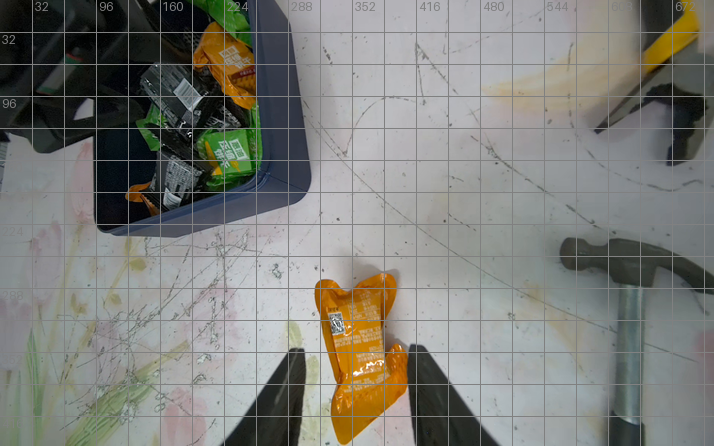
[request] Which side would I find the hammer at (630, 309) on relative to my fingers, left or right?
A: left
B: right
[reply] B
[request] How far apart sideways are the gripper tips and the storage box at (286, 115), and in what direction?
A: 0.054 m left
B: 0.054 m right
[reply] A
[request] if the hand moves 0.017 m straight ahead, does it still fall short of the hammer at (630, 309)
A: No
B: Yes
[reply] B
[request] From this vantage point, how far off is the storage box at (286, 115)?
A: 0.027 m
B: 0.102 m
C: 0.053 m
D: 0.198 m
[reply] D
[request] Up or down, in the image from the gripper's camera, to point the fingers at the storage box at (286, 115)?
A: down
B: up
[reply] B
